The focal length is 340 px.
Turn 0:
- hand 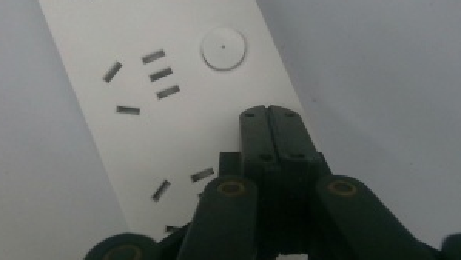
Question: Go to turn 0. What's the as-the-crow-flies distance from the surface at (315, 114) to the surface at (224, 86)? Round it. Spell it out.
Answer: two inches

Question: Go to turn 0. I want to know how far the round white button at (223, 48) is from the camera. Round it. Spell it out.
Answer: four inches

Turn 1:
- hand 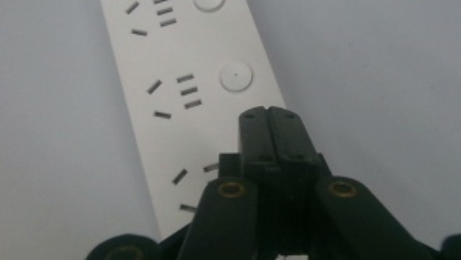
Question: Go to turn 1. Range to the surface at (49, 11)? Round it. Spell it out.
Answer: eight inches

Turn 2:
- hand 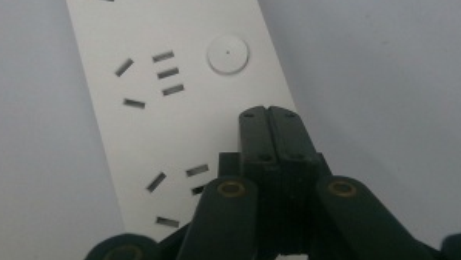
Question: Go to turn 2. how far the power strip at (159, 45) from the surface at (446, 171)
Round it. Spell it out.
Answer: five inches

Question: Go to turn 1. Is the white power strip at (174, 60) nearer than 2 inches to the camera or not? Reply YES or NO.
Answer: NO

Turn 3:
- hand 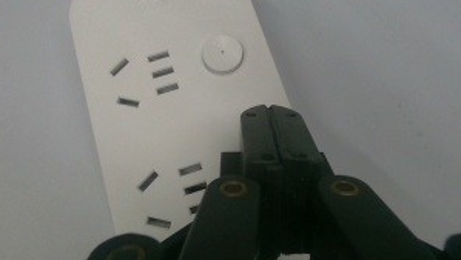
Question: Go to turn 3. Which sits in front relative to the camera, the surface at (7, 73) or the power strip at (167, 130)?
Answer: the power strip at (167, 130)

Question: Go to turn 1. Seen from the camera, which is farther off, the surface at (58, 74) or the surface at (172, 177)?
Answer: the surface at (58, 74)

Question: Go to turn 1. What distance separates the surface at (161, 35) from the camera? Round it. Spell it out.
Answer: six inches

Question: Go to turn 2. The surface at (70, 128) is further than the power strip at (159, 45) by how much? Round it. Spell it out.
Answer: one inch

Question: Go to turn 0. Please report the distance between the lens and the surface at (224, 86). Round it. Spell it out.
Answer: four inches

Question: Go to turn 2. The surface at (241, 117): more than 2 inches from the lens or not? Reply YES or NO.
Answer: YES

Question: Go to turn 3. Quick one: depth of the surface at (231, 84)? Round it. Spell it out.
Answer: five inches

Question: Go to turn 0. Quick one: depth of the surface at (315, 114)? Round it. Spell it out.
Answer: six inches

